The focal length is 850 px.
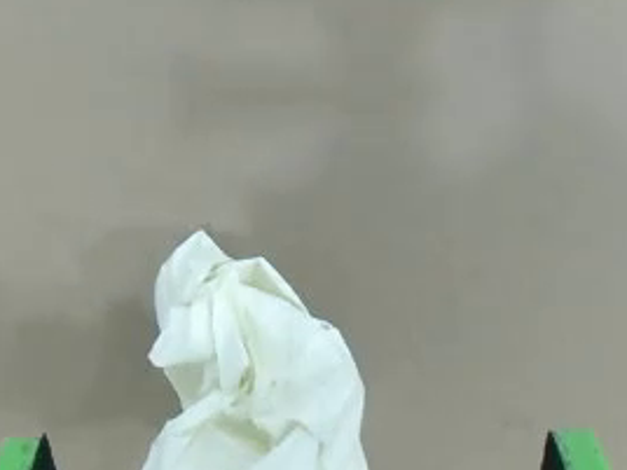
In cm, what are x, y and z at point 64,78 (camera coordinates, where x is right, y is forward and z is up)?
(-5.9, 19.4, 3.7)

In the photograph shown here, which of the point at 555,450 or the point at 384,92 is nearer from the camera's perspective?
the point at 555,450

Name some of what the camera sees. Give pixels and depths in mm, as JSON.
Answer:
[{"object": "crumpled white paper ball", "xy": [256, 417], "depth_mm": 170}]

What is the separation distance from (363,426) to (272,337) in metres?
0.044

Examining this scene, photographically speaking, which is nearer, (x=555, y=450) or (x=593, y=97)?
(x=555, y=450)

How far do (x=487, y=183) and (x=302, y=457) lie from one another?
7.6 cm

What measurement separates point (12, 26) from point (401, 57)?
93 millimetres

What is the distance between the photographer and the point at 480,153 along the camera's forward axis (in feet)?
0.634

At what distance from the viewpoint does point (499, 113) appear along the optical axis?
192 mm

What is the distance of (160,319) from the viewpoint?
197mm

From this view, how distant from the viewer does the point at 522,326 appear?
0.649ft

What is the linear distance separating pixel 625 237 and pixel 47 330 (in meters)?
0.142

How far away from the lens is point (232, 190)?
0.644ft

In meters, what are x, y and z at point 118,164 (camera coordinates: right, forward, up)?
(-0.046, 0.196, 0.016)

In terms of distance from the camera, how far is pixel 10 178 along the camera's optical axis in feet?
0.649

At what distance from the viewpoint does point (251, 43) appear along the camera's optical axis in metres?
0.192

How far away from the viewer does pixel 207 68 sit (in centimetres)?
19.3
